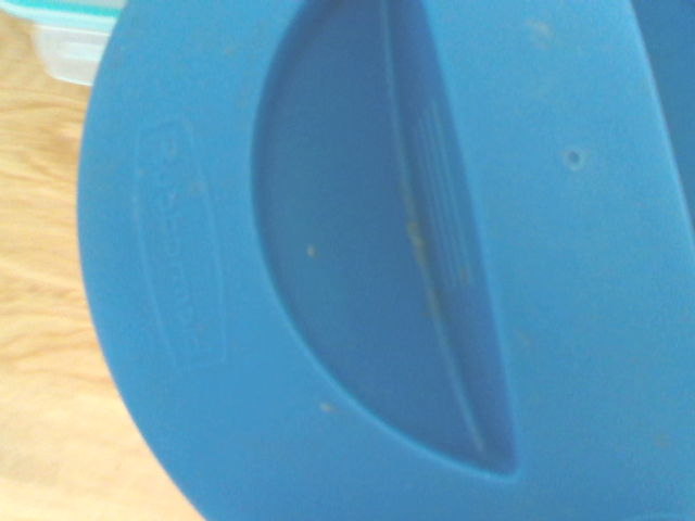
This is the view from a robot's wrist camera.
* **range to the spot at (7, 436):** 335 mm.
* **range to the spot at (25, 318):** 340 mm.
* **range to the spot at (50, 48):** 300 mm.
* **range to the spot at (24, 353):** 339 mm.
* **range to the spot at (45, 20):** 290 mm.
* **range to the spot at (26, 334):** 339 mm.
* **the spot at (74, 262) camera depth:** 344 mm.
